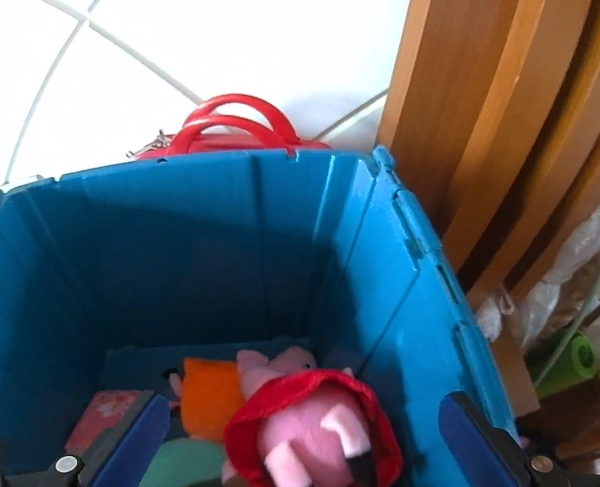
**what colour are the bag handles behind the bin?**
red

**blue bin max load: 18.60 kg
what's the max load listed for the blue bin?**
The blue bin's max load is 18.60 kg.

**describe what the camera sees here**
An open blue plastic bin holding a pink plush toy with red fabric and a few other items, with a red-handled bag behind it and wooden slats to the right.

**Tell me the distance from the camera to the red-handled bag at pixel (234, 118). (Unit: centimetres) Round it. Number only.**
34

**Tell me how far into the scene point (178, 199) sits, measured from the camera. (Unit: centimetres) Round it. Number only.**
29

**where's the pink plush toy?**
in the blue bin

